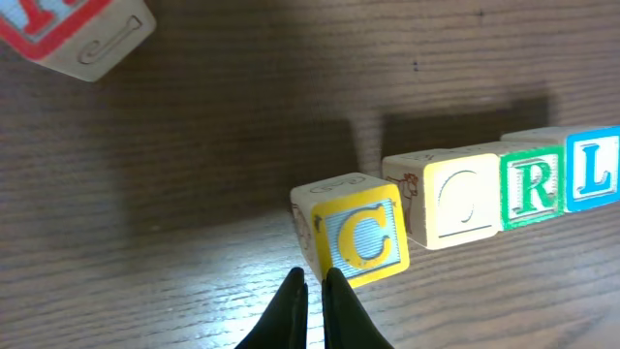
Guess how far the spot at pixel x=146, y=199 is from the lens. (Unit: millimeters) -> 109
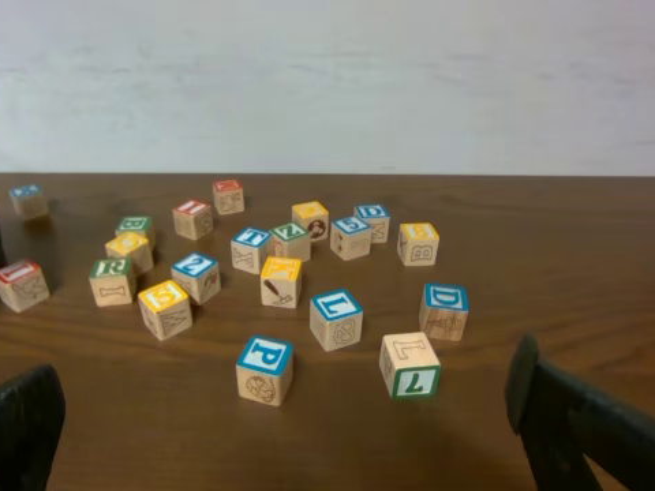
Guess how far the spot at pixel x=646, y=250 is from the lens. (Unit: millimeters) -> 483
